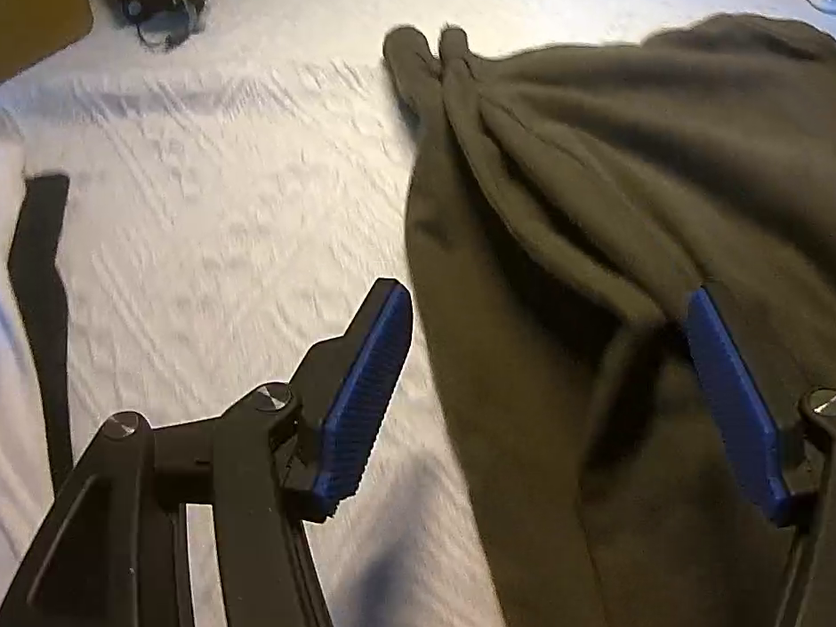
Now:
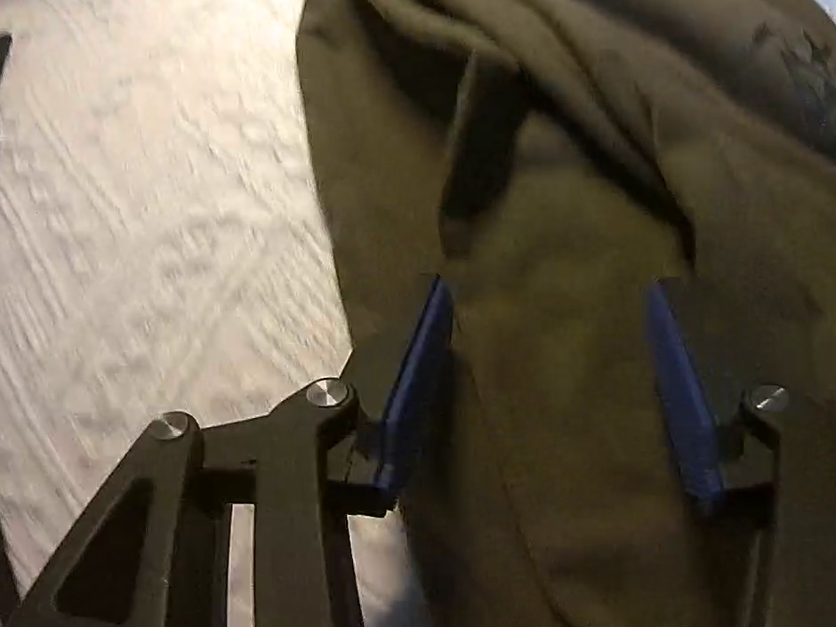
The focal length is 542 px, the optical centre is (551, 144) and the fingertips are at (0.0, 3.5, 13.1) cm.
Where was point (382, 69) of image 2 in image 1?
[509, 296]
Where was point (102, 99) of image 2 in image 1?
[184, 281]
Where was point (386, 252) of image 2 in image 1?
[528, 508]
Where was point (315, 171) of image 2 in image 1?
[442, 403]
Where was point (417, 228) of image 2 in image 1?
[555, 484]
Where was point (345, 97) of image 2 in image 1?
[470, 325]
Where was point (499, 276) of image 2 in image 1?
[637, 518]
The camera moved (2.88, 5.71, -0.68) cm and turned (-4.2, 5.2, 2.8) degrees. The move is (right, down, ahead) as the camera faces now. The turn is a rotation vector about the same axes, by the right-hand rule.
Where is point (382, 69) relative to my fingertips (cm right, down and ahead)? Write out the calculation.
In image 1: (509, 296)
Lens distortion: small
Corrected for the turn = (509, 296) rotated by (4.2, -5.2, -2.8) degrees = (467, 258)
Shift in y = 258 - 69 = 189 px
Pixels from centre = 258 - 144 = 114 px
Depth = (focal length * move down - pixels from centre * move ahead) / shift = (542 * 5.71 - 114 * (-0.68)) / 189 = (3094.82 - (-77.52)) / 189 = 3172.34 / 189 = 16.8 cm
Right of the camera ~ -5.4 cm
Down from the camera ~ -2.4 cm
Offset = (right, down, depth) - fingertips = (-5.4, -2.4, 16.8) - (0.0, 3.5, 13.1) = (-5.4, -5.9, 3.7) cm
Between the fingers? no
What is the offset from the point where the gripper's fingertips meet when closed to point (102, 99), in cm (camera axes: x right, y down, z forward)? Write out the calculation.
In image 1: (184, 281)
Lens distortion: too large to triangulate
Estimated depth ~ 14.3 cm
Right of the camera ~ -16.0 cm
Down from the camera ~ -1.6 cm
Offset = (right, down, depth) - fingertips = (-16.0, -1.6, 14.3) - (0.0, 3.5, 13.1) = (-16.0, -5.1, 1.2) cm
Between the fingers? no
